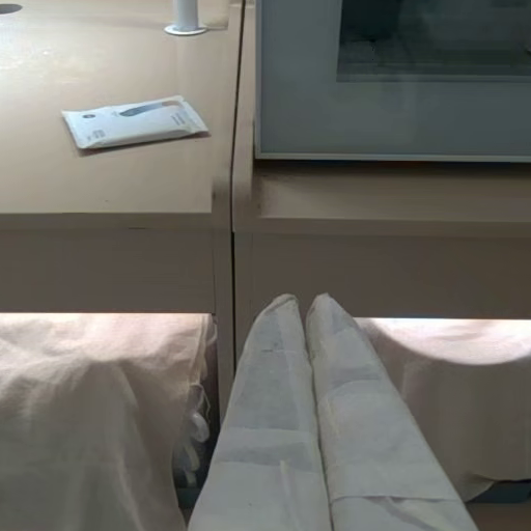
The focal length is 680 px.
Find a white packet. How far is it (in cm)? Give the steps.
Position in the image: (155, 119)
Edges: (71, 131), (197, 114)
Apparent size = √((197 - 71)² + (131 - 114)²) = 127 px
Real size ≈ 11.9 cm
Depth = focal length × real size / apparent size = 680 × 11.9 / 127 = 63.7 cm
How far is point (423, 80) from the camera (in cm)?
52.2
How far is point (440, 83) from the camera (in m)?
0.523
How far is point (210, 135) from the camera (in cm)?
62.5
